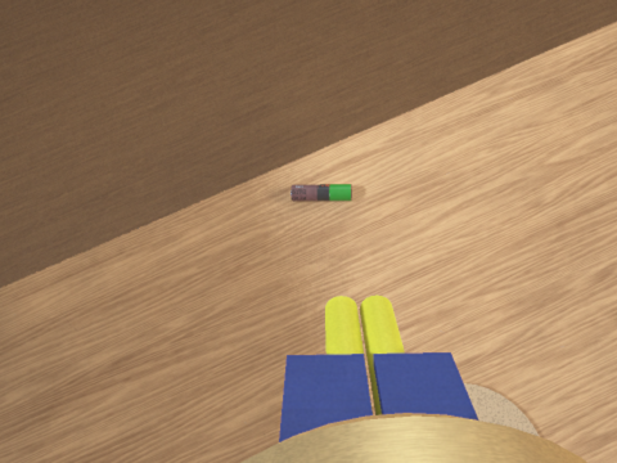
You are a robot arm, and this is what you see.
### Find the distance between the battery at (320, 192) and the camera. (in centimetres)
35.1

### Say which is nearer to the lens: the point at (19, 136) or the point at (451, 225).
point at (451, 225)

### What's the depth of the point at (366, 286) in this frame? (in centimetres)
32.9

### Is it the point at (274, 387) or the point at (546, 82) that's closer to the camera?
point at (274, 387)

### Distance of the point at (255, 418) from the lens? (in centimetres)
30.4

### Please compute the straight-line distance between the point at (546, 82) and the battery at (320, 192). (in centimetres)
22.7

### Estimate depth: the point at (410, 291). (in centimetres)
32.3

